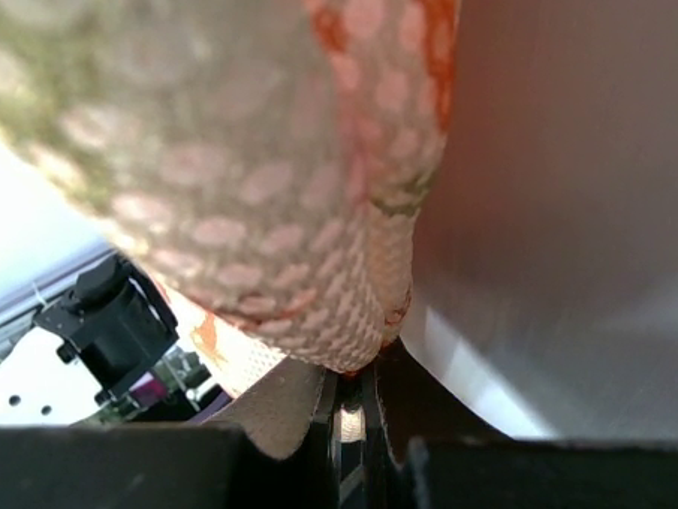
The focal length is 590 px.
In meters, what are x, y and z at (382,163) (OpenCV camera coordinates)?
(0.005, -0.011, 0.071)

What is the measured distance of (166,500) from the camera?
32 millimetres

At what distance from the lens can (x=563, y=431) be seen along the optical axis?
0.384 ft

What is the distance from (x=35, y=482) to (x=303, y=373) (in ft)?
0.207

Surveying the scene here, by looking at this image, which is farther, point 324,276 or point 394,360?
point 394,360

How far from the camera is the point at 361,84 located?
6.2 cm

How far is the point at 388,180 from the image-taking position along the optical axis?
0.074 m

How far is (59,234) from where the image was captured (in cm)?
79.5

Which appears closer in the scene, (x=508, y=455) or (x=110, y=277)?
(x=508, y=455)

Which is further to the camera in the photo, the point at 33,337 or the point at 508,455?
the point at 33,337

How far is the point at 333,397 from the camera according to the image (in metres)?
0.087

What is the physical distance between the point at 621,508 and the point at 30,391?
0.453 m

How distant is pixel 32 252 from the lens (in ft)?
2.595

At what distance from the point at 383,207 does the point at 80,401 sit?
41.9 centimetres

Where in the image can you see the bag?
[265,166]

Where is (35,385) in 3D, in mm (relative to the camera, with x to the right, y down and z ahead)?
(-209, 90, 416)

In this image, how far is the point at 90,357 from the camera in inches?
17.15

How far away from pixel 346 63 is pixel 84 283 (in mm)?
434
